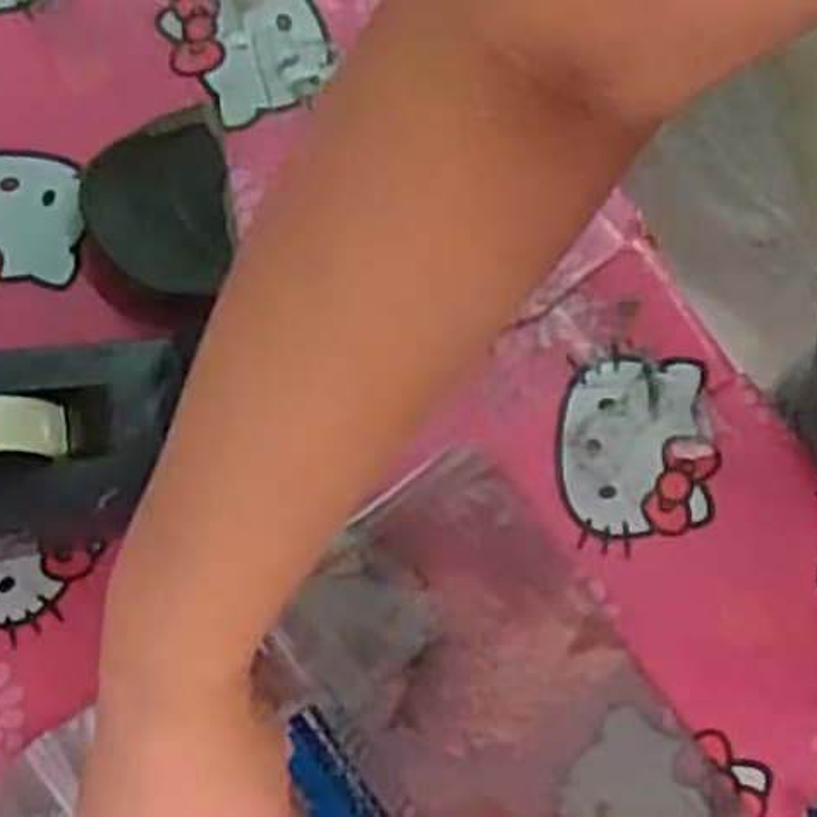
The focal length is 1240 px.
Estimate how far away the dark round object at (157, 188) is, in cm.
57.0
